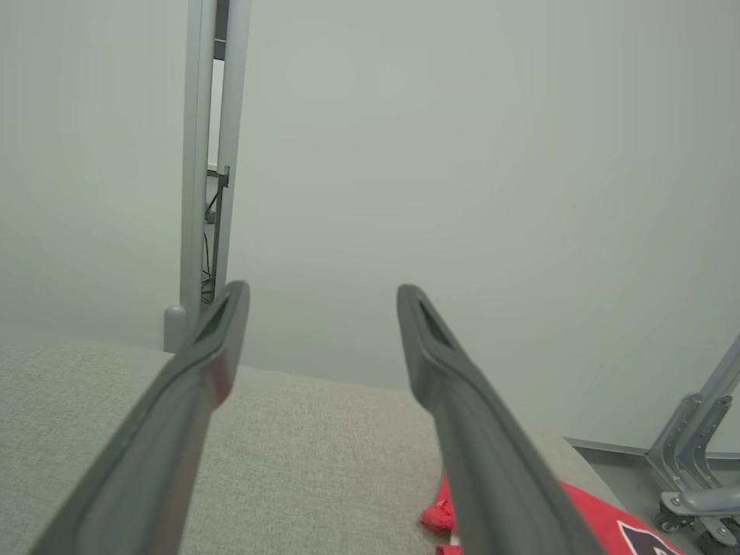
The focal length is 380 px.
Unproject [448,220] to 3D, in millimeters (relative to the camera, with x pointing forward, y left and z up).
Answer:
(648, -130, 96)

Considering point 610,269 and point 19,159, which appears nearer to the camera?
point 19,159

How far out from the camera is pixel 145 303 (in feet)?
2.12

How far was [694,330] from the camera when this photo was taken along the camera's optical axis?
74.8cm

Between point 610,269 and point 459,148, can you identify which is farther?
point 610,269

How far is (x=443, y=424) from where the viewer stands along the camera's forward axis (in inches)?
3.04

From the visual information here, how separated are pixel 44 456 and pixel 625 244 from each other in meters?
0.82

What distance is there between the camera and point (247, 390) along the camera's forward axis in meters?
0.33

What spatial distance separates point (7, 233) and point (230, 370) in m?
0.78

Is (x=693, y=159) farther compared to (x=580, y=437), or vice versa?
(x=580, y=437)

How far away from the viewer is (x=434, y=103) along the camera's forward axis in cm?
58.9

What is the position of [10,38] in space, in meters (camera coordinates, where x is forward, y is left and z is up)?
(0.494, 0.523, 0.353)

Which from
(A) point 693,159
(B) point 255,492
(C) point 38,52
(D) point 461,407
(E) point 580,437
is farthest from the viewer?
(E) point 580,437

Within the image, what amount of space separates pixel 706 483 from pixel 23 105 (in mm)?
1440

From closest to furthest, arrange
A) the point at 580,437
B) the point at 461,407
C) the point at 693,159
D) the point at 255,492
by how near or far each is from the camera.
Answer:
the point at 461,407
the point at 255,492
the point at 693,159
the point at 580,437

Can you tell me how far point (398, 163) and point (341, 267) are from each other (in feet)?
0.64

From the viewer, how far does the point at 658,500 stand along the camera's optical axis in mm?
746

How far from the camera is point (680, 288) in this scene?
715mm

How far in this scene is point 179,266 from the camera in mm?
632

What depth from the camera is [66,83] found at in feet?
1.72

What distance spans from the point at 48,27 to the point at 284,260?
0.48 m

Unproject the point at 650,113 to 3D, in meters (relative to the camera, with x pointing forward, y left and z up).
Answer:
(0.617, -0.426, 0.249)

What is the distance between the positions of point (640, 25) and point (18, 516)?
86.4 cm
